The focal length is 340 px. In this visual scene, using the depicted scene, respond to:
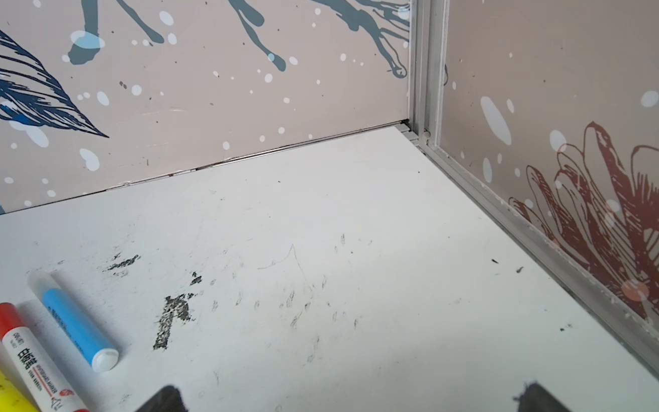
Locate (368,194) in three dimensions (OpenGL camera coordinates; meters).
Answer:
(0.043, 0.011, -0.359)

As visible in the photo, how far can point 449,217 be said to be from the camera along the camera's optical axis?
0.32m

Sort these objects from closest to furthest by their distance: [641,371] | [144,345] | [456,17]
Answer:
[641,371]
[144,345]
[456,17]

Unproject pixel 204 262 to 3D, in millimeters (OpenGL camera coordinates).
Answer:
(-110, -47, -310)

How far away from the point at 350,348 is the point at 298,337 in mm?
37

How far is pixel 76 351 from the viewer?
253mm

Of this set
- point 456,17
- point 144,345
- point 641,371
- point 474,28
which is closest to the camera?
point 641,371

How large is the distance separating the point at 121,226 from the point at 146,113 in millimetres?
150

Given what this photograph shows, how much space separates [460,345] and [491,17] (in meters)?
0.31

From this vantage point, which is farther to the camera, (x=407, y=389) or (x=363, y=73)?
(x=363, y=73)

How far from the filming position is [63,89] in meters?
0.41

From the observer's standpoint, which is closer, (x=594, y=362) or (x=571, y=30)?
(x=594, y=362)

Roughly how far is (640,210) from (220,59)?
1.477 feet

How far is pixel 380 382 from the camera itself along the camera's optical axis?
207 mm

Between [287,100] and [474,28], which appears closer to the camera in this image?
[474,28]

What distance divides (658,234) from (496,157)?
0.18m

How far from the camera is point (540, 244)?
0.34 meters

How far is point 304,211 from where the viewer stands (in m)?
0.35

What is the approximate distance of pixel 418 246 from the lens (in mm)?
292

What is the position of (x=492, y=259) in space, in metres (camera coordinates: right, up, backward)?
(0.135, -0.041, -0.269)

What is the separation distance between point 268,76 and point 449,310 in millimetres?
356

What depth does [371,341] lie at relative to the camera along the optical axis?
228mm

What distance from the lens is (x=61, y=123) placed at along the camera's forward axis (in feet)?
1.40
